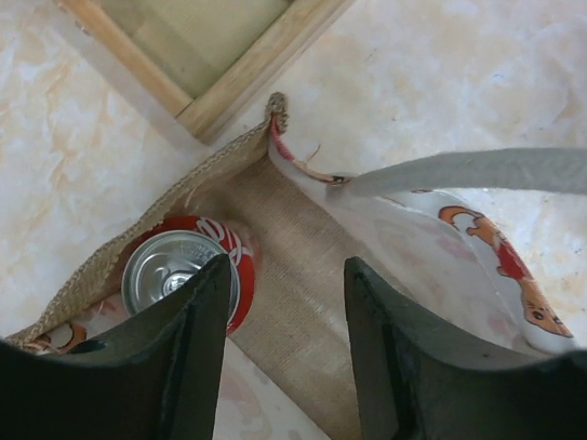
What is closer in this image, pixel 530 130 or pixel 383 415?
pixel 383 415

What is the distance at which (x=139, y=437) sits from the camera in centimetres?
6.5

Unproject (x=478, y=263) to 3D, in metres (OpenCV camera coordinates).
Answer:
(0.086, 0.020, 0.197)

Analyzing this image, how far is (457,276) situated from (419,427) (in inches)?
6.86

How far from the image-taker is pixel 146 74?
0.820ft

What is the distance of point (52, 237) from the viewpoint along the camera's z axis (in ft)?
0.998

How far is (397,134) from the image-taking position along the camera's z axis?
1.005 ft

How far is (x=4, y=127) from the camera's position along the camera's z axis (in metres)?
0.301

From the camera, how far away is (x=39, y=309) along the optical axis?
30.6 centimetres

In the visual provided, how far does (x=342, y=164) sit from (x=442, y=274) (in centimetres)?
10.8

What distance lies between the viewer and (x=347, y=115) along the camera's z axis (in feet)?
1.002

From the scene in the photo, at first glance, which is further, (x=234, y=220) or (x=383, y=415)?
(x=234, y=220)

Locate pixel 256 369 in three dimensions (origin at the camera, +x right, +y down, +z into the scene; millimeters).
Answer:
(-26, 107, 303)

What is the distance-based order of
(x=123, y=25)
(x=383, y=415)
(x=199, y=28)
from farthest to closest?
(x=199, y=28) → (x=123, y=25) → (x=383, y=415)

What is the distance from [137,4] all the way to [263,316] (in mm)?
241

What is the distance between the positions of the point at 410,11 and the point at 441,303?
207 mm

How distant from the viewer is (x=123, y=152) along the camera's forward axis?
303 mm

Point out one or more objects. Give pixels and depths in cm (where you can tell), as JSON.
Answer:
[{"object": "red drink can", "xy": [177, 269], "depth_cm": 19.1}, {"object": "open canvas bag", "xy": [204, 186]}]
